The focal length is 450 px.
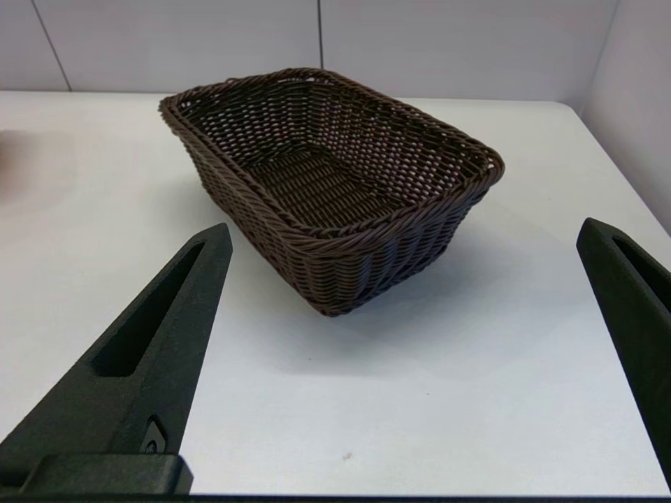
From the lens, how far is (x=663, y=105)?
477 mm

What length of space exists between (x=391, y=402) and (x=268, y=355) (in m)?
0.091

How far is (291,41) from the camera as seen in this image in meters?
0.642

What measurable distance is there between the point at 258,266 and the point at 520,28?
49.9 cm

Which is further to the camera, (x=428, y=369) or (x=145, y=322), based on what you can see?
(x=428, y=369)

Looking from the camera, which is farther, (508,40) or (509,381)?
(508,40)

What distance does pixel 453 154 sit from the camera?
1.199 feet

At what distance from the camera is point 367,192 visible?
0.451m

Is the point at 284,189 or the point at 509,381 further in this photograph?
the point at 284,189

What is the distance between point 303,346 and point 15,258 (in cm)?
28.1

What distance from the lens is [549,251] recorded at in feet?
1.290

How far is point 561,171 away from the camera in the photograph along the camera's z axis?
0.504 meters

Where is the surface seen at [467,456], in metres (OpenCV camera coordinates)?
(0.076, 0.118, 0.254)

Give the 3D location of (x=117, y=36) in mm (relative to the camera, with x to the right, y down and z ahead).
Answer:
(-309, -305, 658)

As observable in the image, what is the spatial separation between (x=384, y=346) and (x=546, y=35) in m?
0.532

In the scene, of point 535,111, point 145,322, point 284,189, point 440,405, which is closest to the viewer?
point 145,322

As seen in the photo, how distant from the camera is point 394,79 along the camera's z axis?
66.5 cm

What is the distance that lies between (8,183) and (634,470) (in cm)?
63.1

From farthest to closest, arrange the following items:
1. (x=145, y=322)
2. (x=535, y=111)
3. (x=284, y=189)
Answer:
(x=535, y=111) → (x=284, y=189) → (x=145, y=322)

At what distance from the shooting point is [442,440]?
0.262 metres

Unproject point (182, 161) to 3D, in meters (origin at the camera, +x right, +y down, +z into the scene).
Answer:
(-0.180, -0.106, 0.544)

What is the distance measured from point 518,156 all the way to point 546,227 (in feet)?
0.481

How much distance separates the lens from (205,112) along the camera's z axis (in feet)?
1.465
